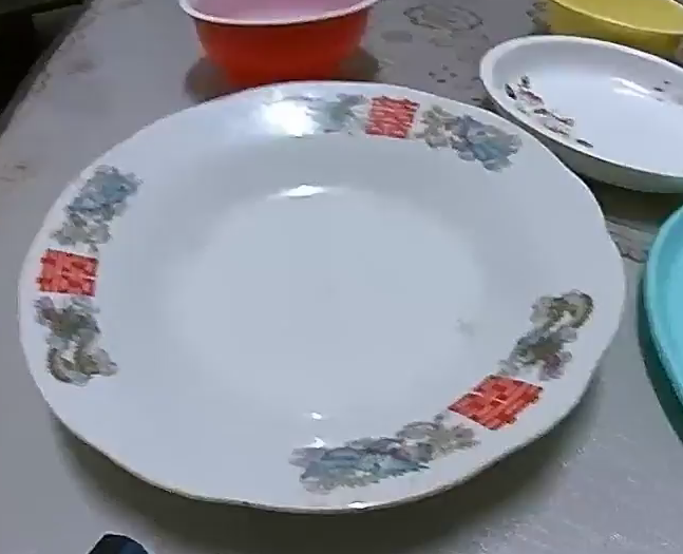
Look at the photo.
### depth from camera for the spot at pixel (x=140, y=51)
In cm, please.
41.4 cm

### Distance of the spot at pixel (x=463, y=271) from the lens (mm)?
231 mm

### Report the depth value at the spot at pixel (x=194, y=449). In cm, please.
15.7 cm

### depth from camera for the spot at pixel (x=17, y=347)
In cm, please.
22.6 cm

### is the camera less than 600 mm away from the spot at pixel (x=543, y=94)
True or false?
true

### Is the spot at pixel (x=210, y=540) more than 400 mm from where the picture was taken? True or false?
false

